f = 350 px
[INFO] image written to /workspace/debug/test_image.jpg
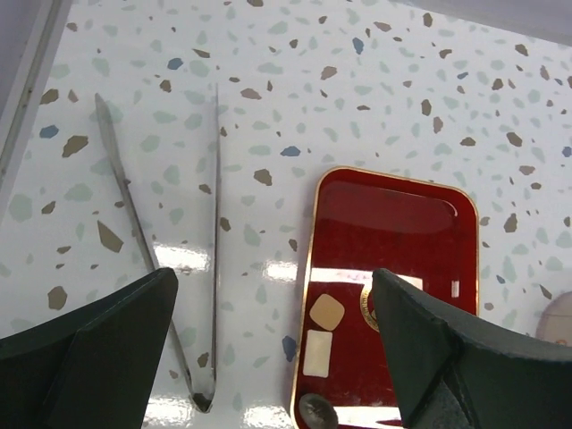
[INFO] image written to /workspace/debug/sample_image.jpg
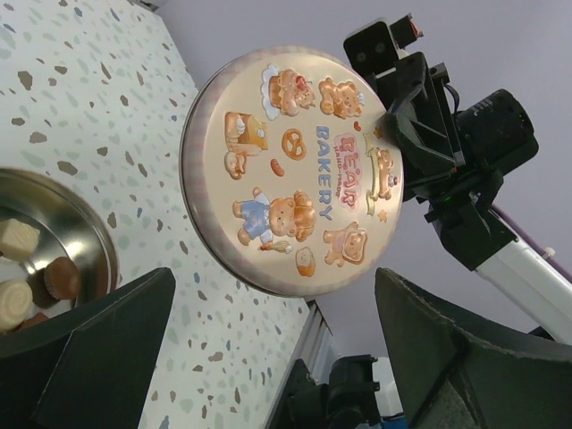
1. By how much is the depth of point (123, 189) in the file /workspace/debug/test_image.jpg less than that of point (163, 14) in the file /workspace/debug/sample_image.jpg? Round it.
44 cm
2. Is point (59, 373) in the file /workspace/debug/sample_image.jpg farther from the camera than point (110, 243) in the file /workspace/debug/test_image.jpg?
nope
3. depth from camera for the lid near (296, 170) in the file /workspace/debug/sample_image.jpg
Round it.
17 cm
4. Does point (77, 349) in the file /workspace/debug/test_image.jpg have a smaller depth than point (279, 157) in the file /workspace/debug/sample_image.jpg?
yep
